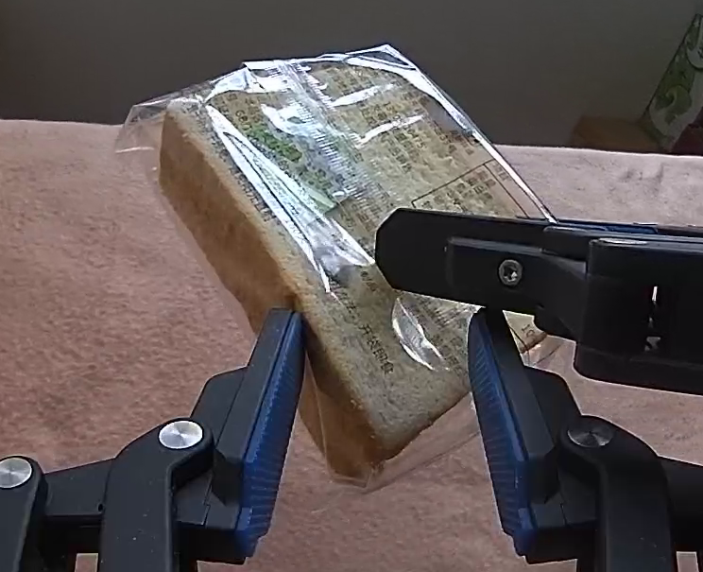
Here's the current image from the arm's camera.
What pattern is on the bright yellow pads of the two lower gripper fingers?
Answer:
The pads on those fingers are blue, not yellow, and they have a ridged texture.
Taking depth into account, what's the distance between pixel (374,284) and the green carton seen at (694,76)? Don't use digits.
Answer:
nine hundred sixty millimetres
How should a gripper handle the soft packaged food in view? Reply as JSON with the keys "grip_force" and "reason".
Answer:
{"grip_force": "gentle", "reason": "the soft food could be crushed by a hard squeeze"}
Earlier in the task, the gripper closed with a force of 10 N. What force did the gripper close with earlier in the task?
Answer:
The gripper closed with a force of 10 N.
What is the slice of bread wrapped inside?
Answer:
The bread is inside a clear plastic wrapper with printing on it.
